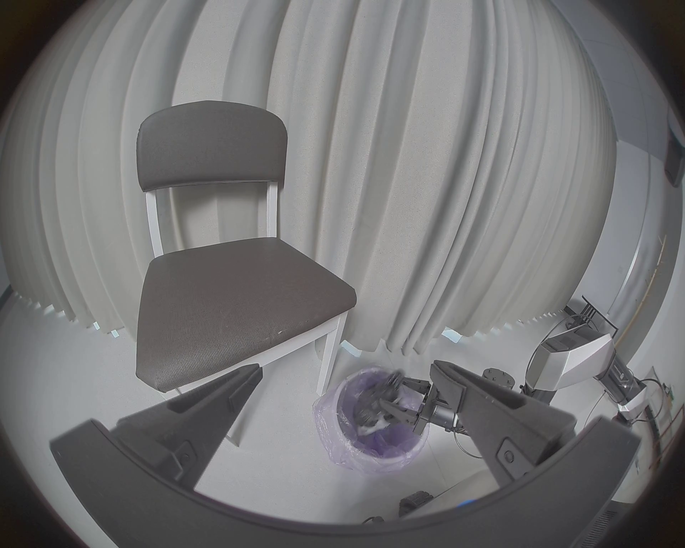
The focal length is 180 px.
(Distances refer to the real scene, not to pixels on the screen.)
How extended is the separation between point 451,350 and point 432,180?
86.4 cm

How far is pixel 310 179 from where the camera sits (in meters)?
0.440

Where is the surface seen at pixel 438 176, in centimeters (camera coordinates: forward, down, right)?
(41.6, -25.9, 25.7)

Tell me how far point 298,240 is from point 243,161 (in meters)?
0.266

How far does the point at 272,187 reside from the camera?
51.1 cm

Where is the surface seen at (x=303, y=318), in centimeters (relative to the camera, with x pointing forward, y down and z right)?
(27.6, 6.8, -5.9)

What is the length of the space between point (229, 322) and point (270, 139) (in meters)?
0.474

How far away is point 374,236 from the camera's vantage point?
550 millimetres

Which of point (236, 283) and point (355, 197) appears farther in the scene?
point (355, 197)

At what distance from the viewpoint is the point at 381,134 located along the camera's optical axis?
347mm

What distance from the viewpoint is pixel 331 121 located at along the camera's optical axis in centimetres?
38.1

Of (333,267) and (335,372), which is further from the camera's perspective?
(335,372)

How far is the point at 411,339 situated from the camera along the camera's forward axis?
28.23 inches

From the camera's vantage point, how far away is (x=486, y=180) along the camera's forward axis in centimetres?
40.8

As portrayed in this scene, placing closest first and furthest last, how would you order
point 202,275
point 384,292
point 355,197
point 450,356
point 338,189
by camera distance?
point 202,275
point 355,197
point 338,189
point 384,292
point 450,356

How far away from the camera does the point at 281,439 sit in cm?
41.0

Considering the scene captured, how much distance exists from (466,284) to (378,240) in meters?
0.487

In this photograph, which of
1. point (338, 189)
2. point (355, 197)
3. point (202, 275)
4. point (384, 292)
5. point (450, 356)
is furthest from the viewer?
point (450, 356)

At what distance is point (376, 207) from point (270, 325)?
0.394 m

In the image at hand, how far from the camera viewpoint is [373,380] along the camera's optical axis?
0.427 m

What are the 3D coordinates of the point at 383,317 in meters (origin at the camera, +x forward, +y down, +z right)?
(0.652, 0.156, 0.153)

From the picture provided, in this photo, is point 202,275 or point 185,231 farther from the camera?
point 185,231

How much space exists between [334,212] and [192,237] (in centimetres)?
44.4
